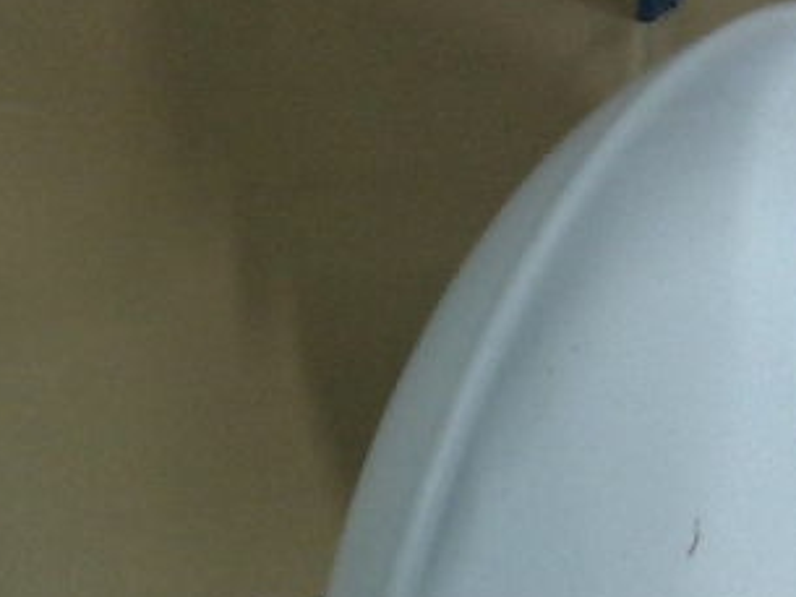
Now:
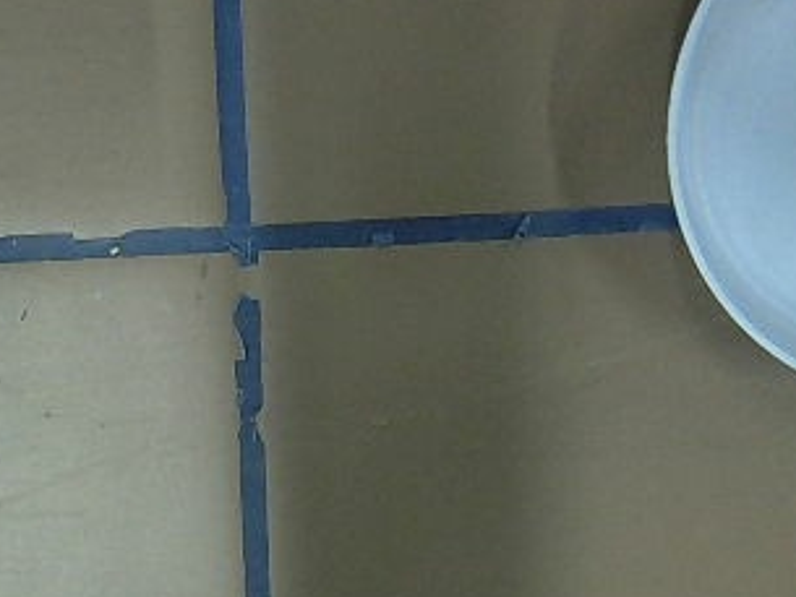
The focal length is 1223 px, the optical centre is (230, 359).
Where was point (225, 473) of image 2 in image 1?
out of view
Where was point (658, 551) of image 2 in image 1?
out of view
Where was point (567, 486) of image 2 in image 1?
out of view
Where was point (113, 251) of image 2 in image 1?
out of view
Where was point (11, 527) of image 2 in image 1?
out of view
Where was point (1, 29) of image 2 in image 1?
out of view
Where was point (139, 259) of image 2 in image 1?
out of view
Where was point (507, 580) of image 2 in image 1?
out of view
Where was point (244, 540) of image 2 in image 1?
out of view
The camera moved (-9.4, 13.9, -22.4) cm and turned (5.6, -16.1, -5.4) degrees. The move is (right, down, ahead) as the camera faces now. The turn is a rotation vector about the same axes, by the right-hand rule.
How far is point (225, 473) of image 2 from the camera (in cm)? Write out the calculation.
Match in image 1: out of view, so can't triangulate
Depth: about 48.8 cm
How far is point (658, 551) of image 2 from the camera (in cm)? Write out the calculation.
Match in image 1: out of view, so can't triangulate
Depth: about 49.4 cm
